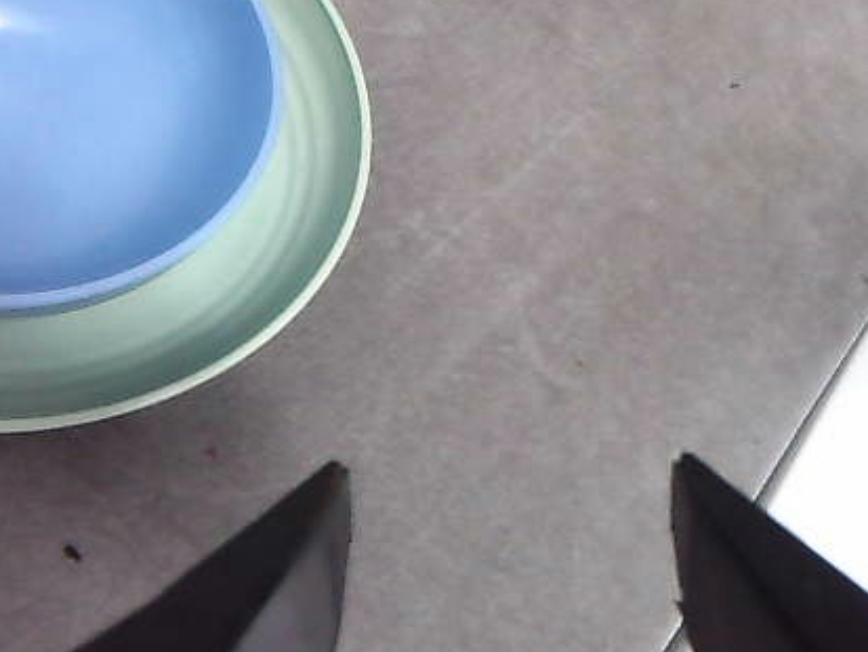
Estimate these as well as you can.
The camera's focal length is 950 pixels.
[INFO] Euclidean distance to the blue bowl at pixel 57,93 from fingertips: 8.7 inches
